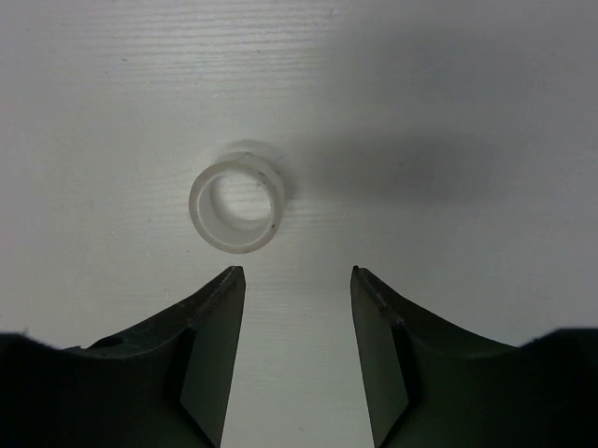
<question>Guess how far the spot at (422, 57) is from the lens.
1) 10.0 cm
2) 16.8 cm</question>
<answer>2)</answer>
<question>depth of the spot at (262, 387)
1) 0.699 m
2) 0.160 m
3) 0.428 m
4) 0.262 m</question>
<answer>4)</answer>
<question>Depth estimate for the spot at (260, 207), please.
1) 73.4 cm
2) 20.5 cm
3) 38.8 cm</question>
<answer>2)</answer>
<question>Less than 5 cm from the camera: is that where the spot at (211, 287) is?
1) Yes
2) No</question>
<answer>2)</answer>
